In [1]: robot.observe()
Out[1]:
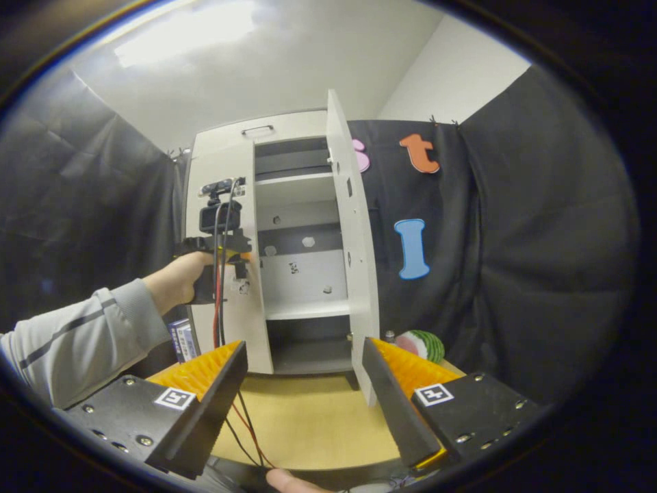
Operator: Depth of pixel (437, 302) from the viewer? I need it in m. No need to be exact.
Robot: 0.96
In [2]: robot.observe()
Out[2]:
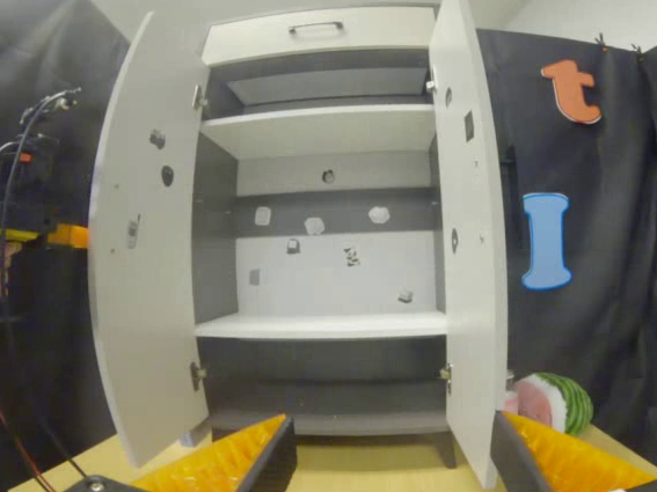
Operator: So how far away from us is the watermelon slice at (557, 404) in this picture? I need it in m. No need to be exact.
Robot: 0.63
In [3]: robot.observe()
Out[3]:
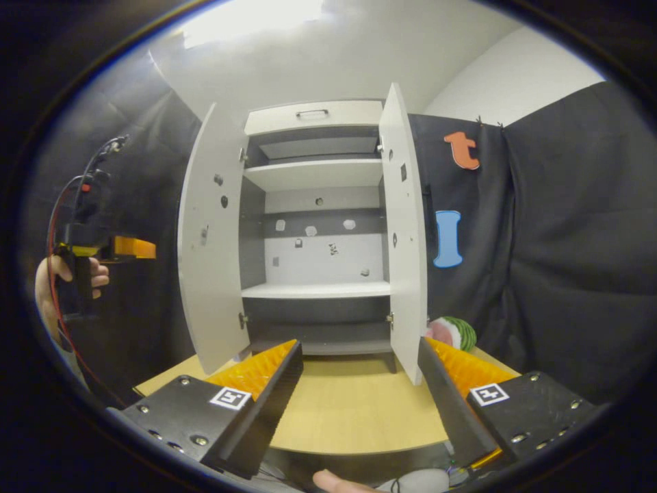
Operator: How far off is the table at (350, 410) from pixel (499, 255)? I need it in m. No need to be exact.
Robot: 1.06
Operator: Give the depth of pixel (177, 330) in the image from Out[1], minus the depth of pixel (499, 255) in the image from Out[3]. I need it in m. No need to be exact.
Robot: -0.27
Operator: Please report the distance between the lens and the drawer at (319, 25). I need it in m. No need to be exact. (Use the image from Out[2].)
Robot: 0.65
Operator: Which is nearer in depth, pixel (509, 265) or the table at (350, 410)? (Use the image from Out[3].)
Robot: table at (350, 410)
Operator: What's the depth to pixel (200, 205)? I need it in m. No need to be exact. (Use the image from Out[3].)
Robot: 0.45
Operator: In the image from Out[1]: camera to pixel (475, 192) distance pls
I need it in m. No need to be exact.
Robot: 0.94
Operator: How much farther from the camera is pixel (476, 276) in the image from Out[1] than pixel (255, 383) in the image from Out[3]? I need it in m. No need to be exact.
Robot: 0.86
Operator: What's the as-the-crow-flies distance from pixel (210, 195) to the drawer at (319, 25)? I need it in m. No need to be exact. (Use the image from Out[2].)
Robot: 0.47
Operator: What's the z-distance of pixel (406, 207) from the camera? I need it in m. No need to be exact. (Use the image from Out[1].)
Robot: 0.98
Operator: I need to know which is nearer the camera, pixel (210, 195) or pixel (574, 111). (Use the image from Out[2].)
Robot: pixel (210, 195)
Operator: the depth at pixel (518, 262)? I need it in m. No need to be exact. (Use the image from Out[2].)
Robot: 0.92
